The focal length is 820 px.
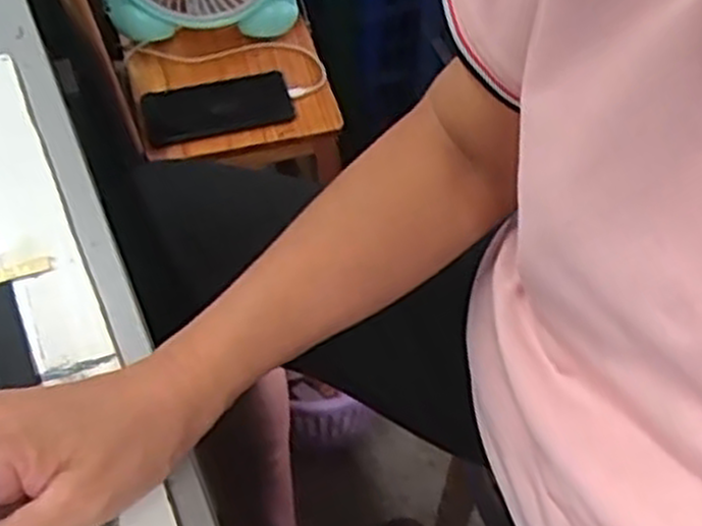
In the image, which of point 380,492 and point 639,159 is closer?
point 639,159

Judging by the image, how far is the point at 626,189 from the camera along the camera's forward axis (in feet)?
0.849

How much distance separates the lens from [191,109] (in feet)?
3.251

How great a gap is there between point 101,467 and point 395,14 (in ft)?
3.380

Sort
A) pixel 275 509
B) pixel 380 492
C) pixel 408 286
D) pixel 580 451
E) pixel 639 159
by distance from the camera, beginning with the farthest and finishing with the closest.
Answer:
pixel 380 492 → pixel 275 509 → pixel 408 286 → pixel 580 451 → pixel 639 159

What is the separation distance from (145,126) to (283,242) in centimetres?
60.3

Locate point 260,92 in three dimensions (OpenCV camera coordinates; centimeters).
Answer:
(-10.8, -20.5, 99.5)

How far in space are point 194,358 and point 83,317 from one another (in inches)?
3.78

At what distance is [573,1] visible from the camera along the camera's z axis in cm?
26.4

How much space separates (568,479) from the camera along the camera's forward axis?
32.8 centimetres

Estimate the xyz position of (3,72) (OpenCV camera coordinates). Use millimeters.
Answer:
(-222, -122, 538)

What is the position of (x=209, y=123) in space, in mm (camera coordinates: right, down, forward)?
(-173, -171, 1020)

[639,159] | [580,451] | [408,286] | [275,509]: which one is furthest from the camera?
[275,509]

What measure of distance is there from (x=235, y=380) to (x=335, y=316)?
2.36 inches

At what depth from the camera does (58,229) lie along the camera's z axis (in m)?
0.470

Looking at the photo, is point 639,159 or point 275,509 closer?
point 639,159

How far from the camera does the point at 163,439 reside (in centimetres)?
34.8

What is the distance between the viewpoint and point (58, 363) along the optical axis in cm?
42.4

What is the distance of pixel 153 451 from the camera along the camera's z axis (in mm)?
344

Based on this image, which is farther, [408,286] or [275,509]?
[275,509]

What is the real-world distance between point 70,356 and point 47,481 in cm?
11.1

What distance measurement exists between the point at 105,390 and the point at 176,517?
73 mm

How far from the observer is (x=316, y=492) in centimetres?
109.1
